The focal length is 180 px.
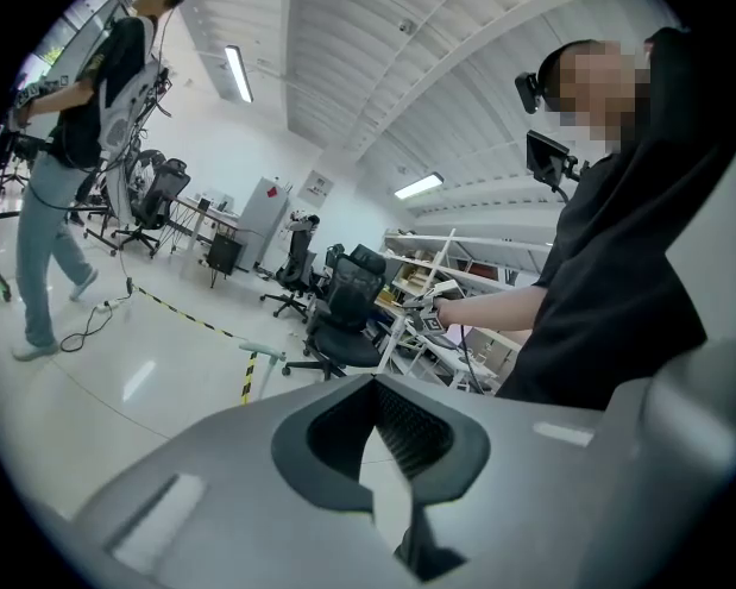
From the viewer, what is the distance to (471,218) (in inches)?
107.34

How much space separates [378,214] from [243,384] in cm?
370.7

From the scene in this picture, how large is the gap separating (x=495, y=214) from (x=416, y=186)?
52.09 inches

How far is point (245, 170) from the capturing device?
97.35 inches

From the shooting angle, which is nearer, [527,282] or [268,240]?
[268,240]

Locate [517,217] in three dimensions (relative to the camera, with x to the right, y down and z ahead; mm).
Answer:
(2119, -1084, 1967)

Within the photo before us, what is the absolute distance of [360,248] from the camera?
58.30 inches

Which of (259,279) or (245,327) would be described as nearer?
(245,327)

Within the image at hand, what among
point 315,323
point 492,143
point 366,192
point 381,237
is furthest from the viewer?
point 381,237

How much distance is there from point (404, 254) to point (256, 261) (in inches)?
108.46

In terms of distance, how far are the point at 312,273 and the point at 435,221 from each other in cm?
282.9

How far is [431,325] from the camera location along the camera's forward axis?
468mm

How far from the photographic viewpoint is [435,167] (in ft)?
7.720

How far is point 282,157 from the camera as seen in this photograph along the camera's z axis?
104.34 inches

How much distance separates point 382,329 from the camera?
145.5cm

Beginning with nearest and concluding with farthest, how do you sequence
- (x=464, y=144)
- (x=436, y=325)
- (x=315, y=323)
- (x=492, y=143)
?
(x=436, y=325)
(x=315, y=323)
(x=492, y=143)
(x=464, y=144)

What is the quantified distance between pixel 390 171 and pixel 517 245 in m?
2.755

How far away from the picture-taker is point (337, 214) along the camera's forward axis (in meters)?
3.288

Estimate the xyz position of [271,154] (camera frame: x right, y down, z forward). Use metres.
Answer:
(-1.792, -2.586, 2.560)

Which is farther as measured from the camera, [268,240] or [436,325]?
[268,240]

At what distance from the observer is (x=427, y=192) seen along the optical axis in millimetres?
3178

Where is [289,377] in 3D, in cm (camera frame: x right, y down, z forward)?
(-59.6, 63.7, 124.0)

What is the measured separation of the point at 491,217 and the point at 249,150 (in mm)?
4382
